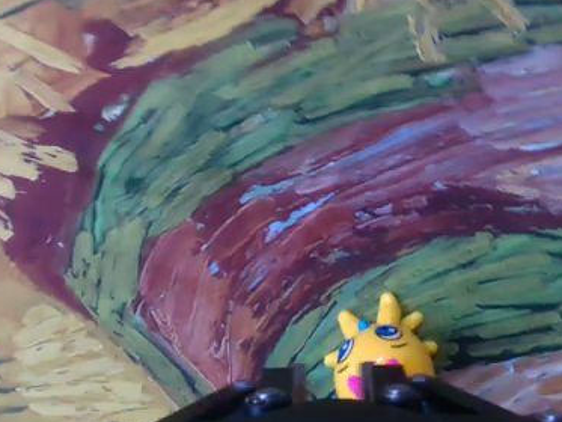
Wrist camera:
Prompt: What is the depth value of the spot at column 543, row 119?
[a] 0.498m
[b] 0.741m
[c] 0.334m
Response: c

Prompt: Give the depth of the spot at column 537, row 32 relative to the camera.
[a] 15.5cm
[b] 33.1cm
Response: b

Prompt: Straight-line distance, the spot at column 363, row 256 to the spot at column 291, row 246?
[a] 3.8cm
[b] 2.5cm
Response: a

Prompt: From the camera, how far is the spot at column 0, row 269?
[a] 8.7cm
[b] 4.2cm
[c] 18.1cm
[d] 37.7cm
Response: d

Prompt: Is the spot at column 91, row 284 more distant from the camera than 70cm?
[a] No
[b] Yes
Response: a

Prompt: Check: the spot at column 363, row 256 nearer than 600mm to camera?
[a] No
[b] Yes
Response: b

